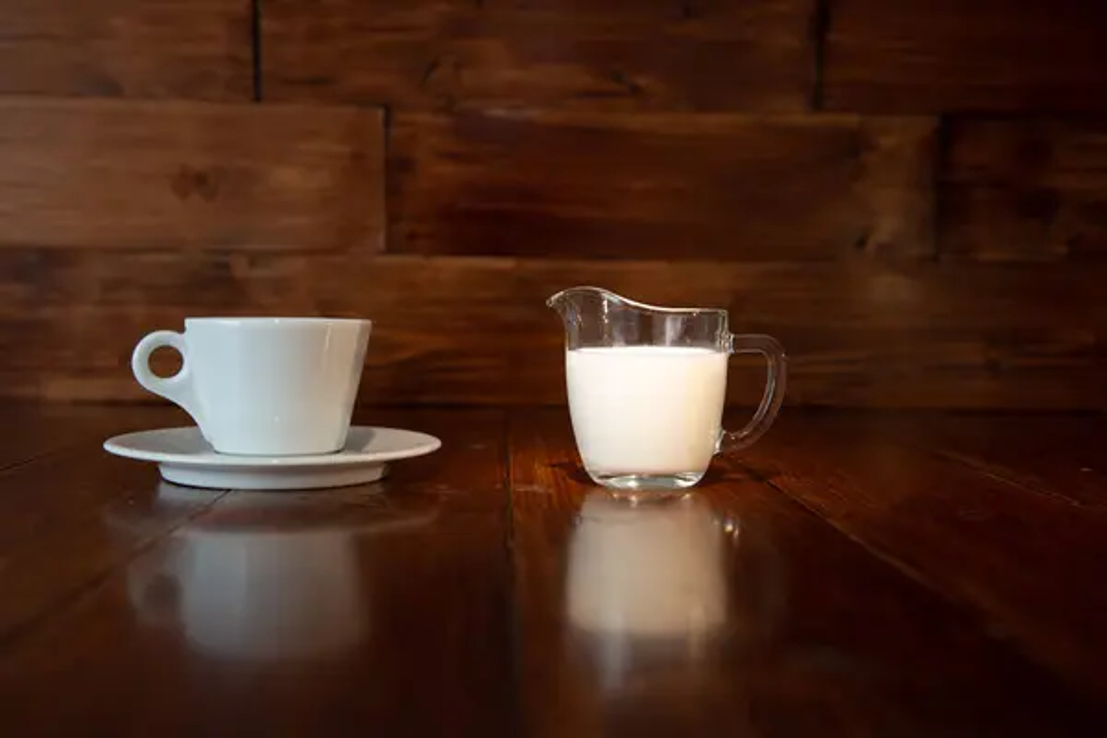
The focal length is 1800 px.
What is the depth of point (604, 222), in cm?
118.7
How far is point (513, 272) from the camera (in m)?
1.185
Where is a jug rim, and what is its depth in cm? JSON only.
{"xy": [630, 301], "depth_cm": 83.2}
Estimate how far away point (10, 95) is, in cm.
116.0
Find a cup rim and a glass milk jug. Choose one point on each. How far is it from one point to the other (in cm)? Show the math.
Cup rim: pixel (275, 320), depth ≈ 79.9 cm
Glass milk jug: pixel (655, 388), depth ≈ 78.8 cm
Offset across the image ≈ 17.1 cm
Depth offset = 79.9 - 78.8 = 1.1 cm
Distance = √(offset across the image² + depth offset²) = √(17.1² + 1.1²) = 17.1 cm
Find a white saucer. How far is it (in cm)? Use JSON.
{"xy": [270, 471], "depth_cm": 78.2}
